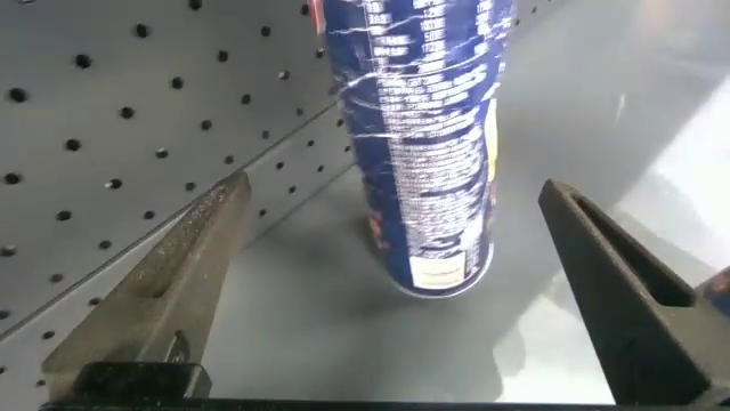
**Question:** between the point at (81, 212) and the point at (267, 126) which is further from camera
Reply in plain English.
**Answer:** The point at (267, 126) is further.

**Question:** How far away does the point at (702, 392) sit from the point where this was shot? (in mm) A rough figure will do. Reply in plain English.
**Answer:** I'd estimate 65 mm.

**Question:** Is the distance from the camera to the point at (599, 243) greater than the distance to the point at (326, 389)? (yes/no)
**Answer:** No

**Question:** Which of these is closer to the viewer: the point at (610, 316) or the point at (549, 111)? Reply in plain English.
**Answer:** Looks like the point at (610, 316).

